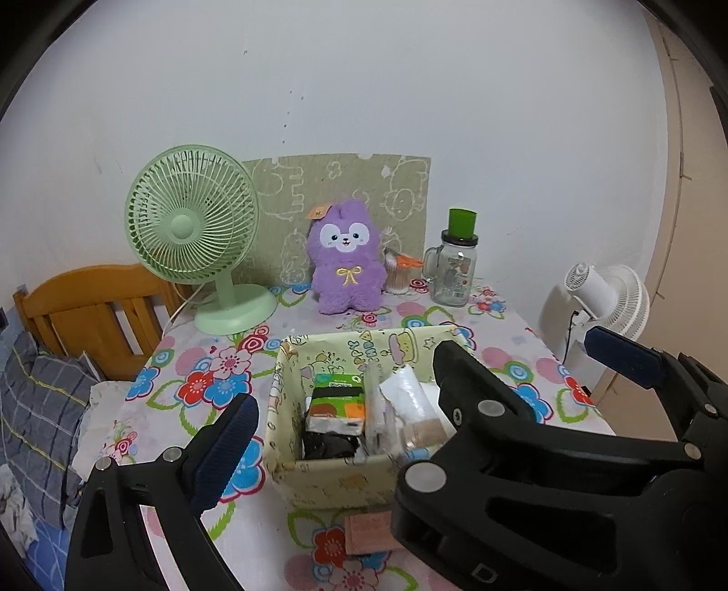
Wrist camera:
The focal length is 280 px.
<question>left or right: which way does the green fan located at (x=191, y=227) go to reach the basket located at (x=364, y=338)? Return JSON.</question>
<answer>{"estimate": "right"}</answer>
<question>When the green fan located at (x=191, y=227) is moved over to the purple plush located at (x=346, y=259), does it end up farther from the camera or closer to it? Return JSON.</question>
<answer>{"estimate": "farther"}</answer>
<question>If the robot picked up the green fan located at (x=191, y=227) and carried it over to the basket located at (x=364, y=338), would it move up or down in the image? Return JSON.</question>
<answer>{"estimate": "down"}</answer>
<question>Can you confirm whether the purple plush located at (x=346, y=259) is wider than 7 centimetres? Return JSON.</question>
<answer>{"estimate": true}</answer>
